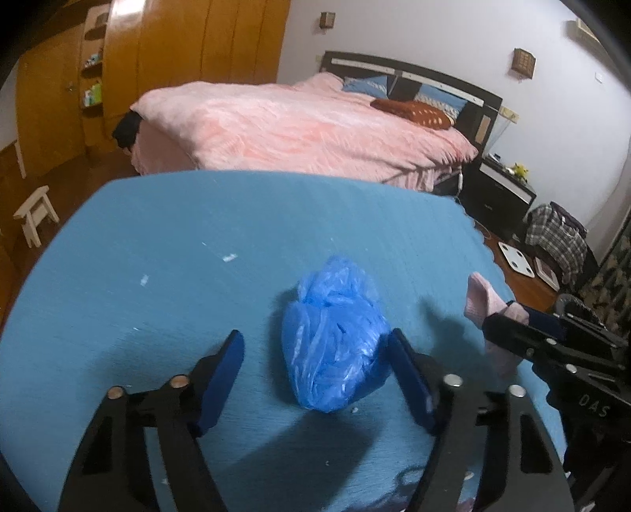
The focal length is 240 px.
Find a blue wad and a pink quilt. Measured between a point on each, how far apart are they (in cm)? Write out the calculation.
Blue wad: pixel (336, 329), depth ≈ 11.3 cm
Pink quilt: pixel (307, 127), depth ≈ 48.6 cm
Gap in the image plane ≈ 35.4 cm
Depth gap = 48.6 - 11.3 = 37.3 cm
Straight-line distance = sqrt(gap in the image plane^2 + depth gap^2) = sqrt(35.4^2 + 37.3^2) = 51.4 cm
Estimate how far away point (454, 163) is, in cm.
111.0
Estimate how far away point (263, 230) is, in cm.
22.2
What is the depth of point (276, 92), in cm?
110.1
